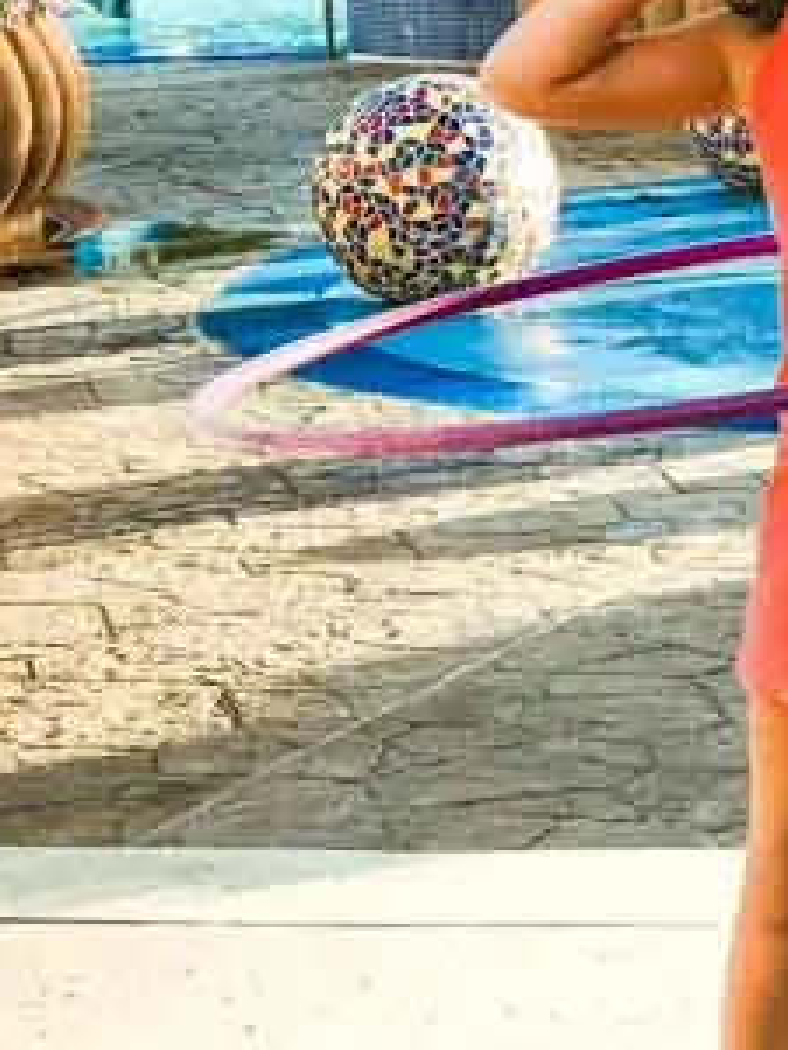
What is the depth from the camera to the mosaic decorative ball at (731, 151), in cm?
1324.2
